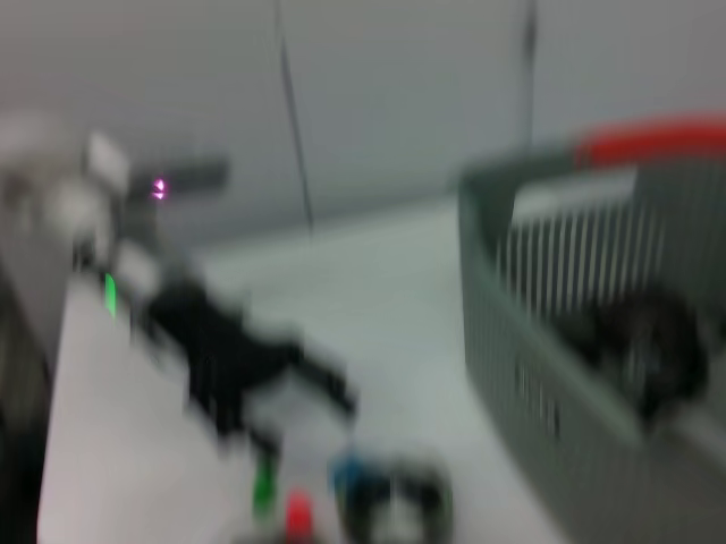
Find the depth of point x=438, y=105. 79.7 cm
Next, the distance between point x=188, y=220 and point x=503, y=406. 46.8 cm
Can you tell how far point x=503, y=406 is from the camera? 46.9 cm
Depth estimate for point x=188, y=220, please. 79.4 cm
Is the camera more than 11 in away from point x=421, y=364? yes
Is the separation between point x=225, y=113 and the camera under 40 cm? no
